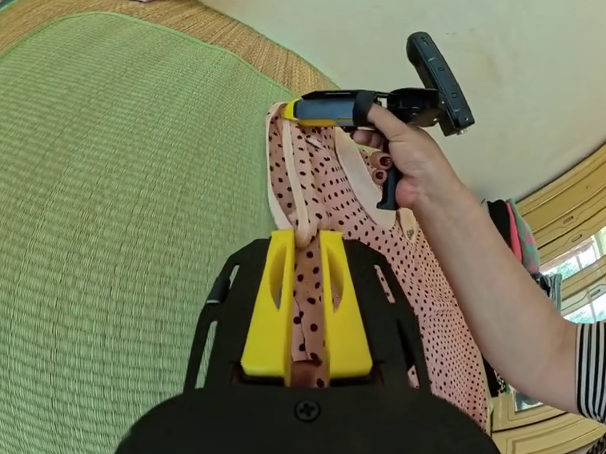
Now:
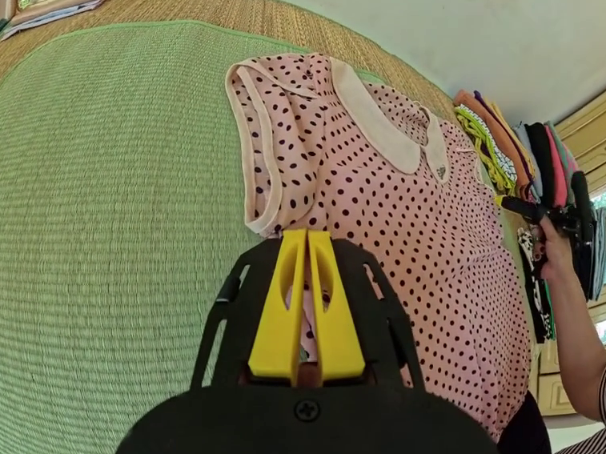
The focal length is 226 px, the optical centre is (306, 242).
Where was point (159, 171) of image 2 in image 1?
[188, 175]
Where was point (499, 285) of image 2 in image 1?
[456, 339]
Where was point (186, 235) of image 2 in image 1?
[204, 239]
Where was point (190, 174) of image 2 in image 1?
[214, 187]
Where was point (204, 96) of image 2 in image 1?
[233, 123]
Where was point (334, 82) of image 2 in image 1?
[335, 141]
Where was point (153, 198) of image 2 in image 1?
[178, 196]
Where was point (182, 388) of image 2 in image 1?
[177, 390]
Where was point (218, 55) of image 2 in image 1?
[248, 91]
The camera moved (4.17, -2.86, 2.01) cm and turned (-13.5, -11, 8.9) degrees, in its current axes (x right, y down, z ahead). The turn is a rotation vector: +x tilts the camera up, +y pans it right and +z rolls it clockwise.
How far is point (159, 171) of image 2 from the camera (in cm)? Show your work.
In image 1: (188, 175)
Lens distortion: too large to triangulate
Estimated depth ≈ 16.2 cm
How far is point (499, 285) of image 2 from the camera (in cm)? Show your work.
In image 1: (456, 339)
Lens distortion: too large to triangulate
Estimated depth ≈ 37.9 cm
